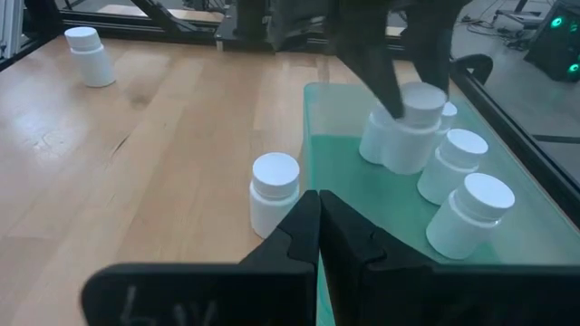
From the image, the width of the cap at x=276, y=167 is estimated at 3.3 centimetres.
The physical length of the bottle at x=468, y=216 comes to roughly 7.5 centimetres.
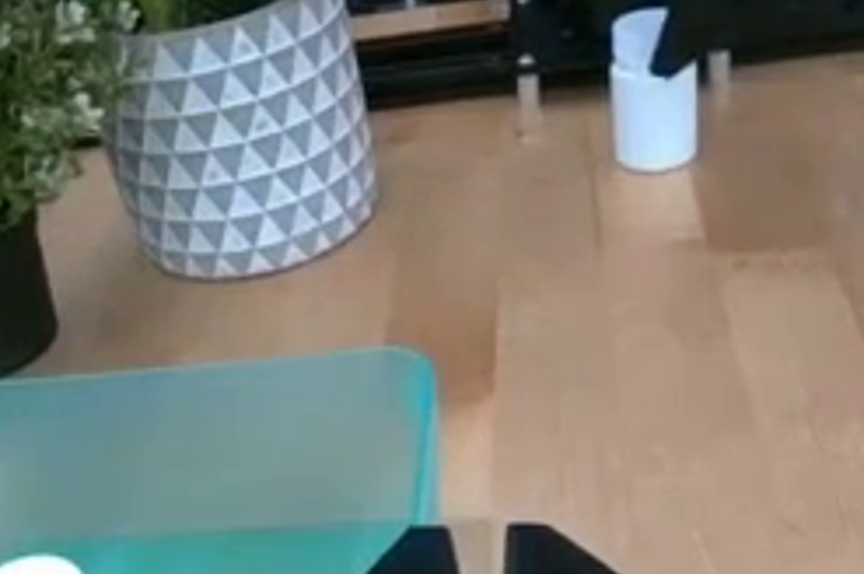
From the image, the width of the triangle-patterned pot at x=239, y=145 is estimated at 12.2 centimetres.
